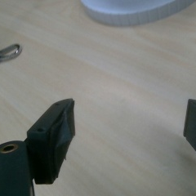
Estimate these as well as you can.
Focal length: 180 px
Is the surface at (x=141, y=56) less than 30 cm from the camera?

yep

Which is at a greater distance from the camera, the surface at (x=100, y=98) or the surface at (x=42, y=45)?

the surface at (x=42, y=45)

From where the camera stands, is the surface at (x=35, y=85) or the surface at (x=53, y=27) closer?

the surface at (x=35, y=85)

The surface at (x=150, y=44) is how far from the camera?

17.3 cm

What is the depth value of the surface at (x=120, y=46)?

18.5 cm

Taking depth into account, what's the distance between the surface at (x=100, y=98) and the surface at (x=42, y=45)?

11.9 cm

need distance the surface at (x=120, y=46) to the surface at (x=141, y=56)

2.7 cm

